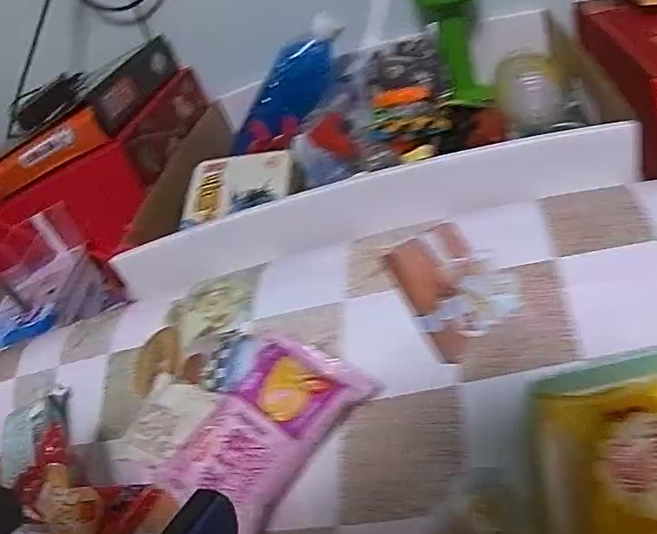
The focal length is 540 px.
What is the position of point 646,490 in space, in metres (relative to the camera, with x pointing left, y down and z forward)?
(-0.095, 0.068, 0.133)

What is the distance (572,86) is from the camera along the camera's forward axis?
0.461 m

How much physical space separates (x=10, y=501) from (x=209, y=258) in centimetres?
24.7

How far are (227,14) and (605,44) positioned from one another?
16.55 inches

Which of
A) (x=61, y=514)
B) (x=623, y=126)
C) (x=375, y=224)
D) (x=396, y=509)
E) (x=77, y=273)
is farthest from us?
(x=77, y=273)

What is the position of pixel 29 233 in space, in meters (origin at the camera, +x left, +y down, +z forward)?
(0.353, -0.049, 0.562)

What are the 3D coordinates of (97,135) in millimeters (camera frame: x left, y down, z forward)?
(238, -135, 503)

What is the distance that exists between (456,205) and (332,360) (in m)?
0.138

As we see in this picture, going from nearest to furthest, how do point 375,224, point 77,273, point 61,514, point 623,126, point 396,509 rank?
point 396,509, point 61,514, point 623,126, point 375,224, point 77,273

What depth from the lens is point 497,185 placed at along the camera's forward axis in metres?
0.336

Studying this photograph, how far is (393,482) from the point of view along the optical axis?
0.228 meters

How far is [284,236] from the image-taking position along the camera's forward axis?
0.383 m

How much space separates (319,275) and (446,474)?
0.155 m

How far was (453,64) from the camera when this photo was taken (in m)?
0.542

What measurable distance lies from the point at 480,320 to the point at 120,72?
1.546 feet

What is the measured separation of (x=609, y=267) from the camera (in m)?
0.260

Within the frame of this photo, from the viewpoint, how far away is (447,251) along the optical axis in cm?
31.1

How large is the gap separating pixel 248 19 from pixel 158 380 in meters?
0.448

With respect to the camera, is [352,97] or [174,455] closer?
[174,455]

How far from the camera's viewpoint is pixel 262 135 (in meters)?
0.538

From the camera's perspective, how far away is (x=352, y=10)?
1.883 feet

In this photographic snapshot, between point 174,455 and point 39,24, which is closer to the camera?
point 174,455
